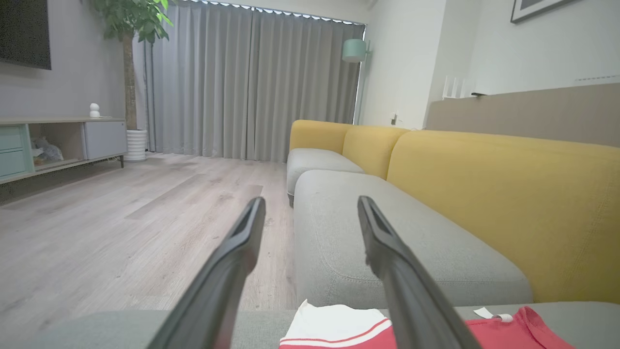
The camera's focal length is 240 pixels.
> From this vantage point, how far off is the garment near (338,329)? Measure in cm.
Approx. 33 cm.
> I need to know: is the surface at (300,88) nearer the camera than the TV cabinet near (58,141) is? True or false?
False.
> How much distance separates the camera from the surface at (434,167)? Measure in cm.
Approx. 109 cm.
